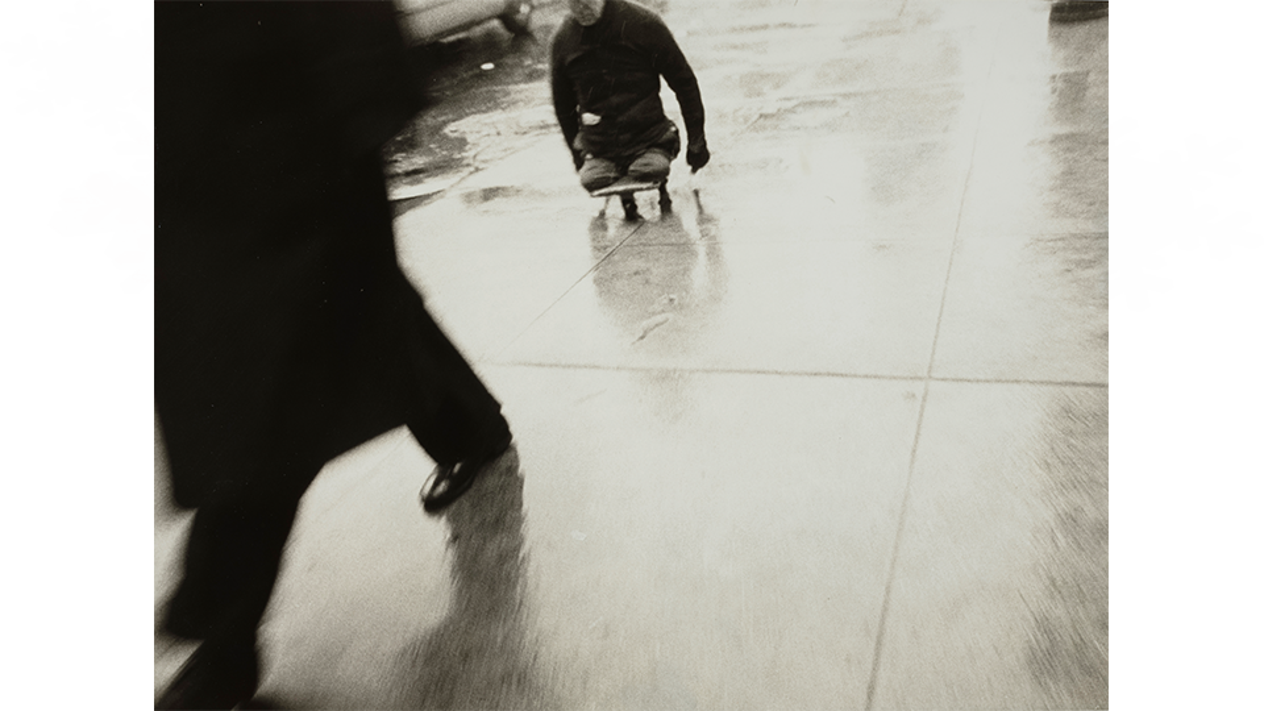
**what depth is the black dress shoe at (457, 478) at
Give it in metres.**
1.831 m

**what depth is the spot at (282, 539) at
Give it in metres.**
1.771 m

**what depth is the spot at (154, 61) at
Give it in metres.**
1.668 m

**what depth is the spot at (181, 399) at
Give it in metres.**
1.712 m

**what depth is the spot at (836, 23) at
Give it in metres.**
1.658 m

